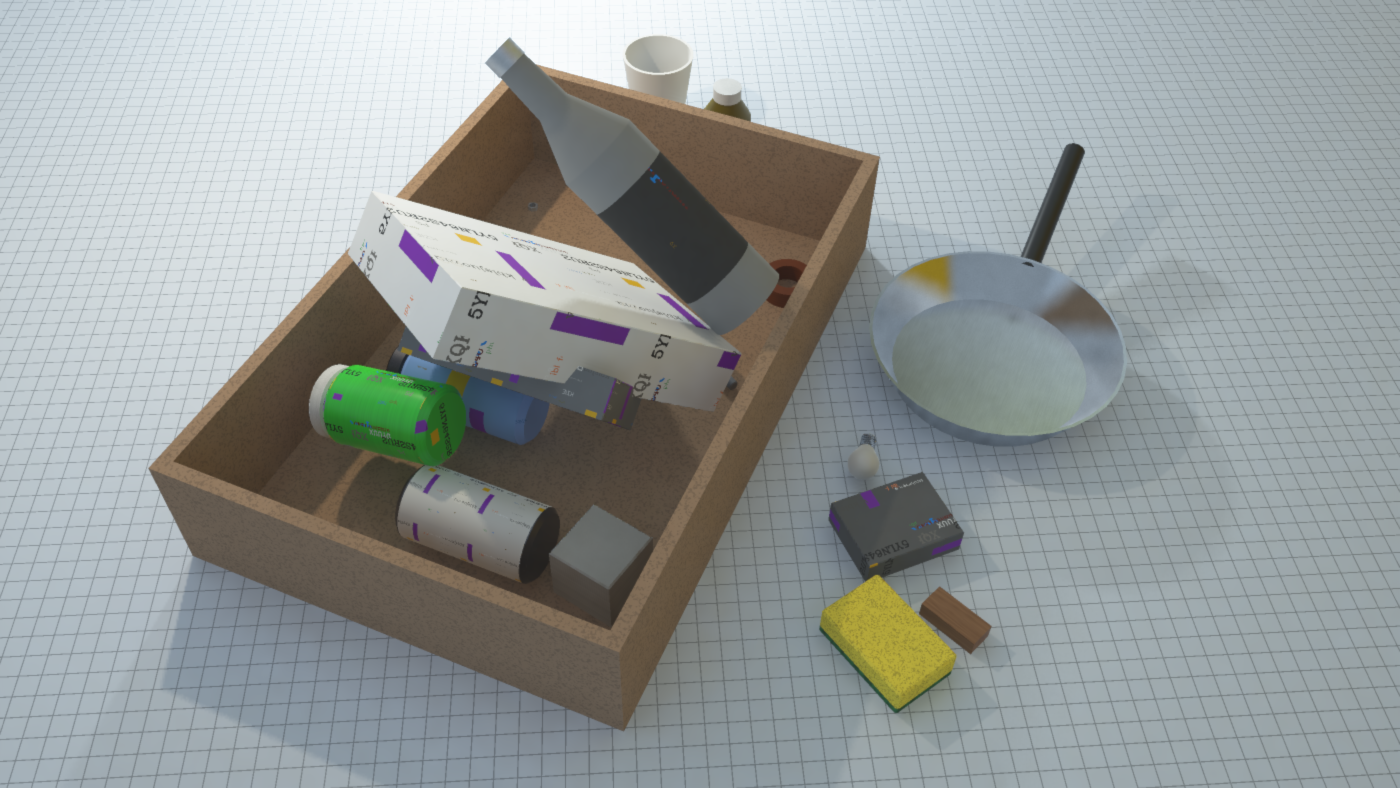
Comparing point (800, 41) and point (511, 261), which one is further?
point (800, 41)

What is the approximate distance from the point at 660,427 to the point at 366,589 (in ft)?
1.032

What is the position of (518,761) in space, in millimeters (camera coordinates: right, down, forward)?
(-136, 275, 936)

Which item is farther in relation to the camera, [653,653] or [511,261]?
[511,261]

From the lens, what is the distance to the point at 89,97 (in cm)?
146.9

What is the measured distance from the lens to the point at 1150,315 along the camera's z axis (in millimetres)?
1262

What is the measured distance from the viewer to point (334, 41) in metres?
1.555

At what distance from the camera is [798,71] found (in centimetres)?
153.1

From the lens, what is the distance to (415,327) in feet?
3.106

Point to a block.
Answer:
(599,563)

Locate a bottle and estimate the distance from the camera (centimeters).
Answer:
(643, 198), 103.0 centimeters

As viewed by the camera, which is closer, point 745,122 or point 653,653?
point 653,653

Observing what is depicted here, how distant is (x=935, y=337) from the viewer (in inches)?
48.44

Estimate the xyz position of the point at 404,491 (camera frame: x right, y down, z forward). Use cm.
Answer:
(-24.1, 7.9, 101.8)

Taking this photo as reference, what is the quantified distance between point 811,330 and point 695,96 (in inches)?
17.68

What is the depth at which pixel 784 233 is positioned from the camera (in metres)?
1.329

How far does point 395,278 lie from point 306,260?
13.91 inches

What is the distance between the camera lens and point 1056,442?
3.773 feet

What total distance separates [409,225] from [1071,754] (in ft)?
2.154
